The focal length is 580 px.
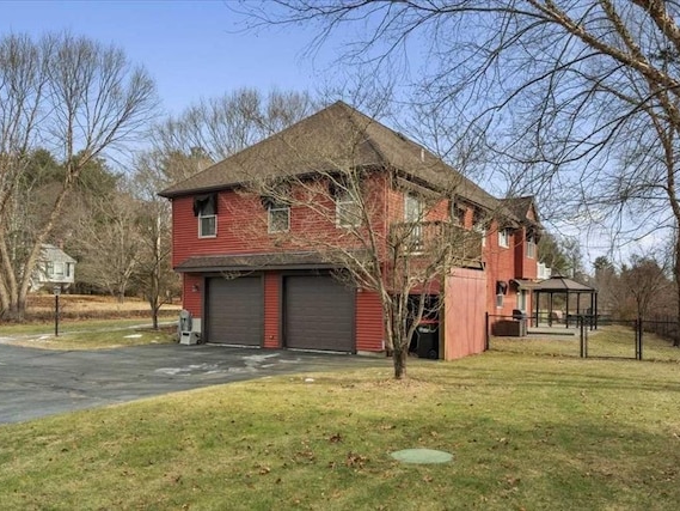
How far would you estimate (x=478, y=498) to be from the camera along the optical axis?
463 cm

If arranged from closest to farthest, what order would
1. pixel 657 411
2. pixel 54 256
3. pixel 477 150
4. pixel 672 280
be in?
pixel 477 150 < pixel 657 411 < pixel 672 280 < pixel 54 256

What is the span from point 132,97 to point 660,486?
32223 millimetres

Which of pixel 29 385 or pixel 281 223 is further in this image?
pixel 281 223

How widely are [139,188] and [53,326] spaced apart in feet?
46.0

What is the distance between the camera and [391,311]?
10.8 m

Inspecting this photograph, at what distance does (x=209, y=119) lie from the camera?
40.2 metres

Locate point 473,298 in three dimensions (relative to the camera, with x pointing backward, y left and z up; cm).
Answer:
(-1647, -384, -123)

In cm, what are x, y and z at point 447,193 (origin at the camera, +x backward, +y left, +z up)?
(-1033, -194, 112)

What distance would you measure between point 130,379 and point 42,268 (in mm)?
33010

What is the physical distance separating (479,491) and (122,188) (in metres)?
40.2

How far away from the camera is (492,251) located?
20406mm

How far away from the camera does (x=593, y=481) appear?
504cm

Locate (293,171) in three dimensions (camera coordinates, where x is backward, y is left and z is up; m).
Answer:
(-13.71, 1.10, 1.99)

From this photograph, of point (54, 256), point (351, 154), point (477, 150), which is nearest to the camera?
point (477, 150)

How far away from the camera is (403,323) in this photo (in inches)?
419

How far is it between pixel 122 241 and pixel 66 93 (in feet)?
30.4

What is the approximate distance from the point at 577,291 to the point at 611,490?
23495 millimetres

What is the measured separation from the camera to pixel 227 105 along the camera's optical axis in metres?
39.5

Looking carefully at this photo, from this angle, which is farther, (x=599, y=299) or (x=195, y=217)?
(x=599, y=299)

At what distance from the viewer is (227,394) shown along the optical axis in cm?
938

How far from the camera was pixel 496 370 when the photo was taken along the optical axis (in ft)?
40.8

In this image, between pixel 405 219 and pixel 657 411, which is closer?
pixel 657 411
